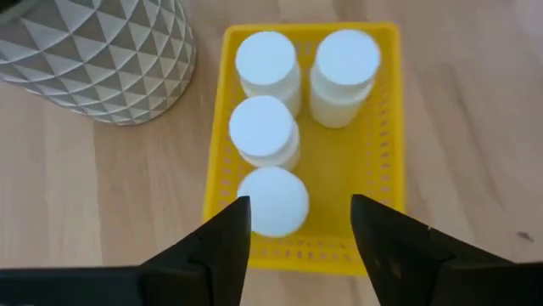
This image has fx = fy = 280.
Hey, could you tell me where the white bottle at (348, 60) sits relative to the gripper camera? Give me x, y, z in centimeters, with the axes defined as x forward, y right, z down.
Answer: 15.3, 4.2, -5.3
